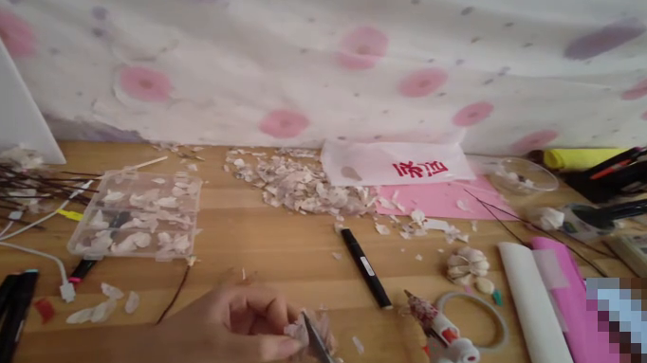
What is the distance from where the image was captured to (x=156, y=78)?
0.41 m

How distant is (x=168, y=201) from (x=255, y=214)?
140 mm

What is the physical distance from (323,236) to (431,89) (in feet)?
1.28

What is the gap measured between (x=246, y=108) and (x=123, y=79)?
0.20 meters

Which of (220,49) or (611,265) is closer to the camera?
(220,49)

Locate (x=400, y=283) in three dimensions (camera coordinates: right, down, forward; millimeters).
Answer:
(104, 193, 462)

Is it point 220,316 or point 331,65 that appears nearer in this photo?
point 220,316

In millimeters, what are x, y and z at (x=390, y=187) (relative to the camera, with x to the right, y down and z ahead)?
(126, 14, 626)

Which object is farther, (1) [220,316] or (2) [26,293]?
(2) [26,293]

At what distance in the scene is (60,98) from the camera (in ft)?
1.31

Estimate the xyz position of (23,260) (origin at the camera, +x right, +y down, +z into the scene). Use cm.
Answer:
(-37.1, 13.1, 32.0)

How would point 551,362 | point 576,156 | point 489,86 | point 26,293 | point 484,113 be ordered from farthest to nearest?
1. point 576,156
2. point 484,113
3. point 489,86
4. point 551,362
5. point 26,293

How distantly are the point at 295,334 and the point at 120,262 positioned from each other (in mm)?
278

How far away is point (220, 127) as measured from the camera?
20.89 inches

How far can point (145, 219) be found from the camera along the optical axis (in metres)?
0.40

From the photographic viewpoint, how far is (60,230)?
0.36 meters

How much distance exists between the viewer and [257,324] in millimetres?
238

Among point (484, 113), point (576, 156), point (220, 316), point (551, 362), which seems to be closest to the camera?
point (220, 316)

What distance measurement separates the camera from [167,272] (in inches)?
14.36

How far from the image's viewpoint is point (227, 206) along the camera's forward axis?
471mm

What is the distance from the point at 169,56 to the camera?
38.4cm

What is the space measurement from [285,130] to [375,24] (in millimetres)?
269

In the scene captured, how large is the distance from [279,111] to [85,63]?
308mm
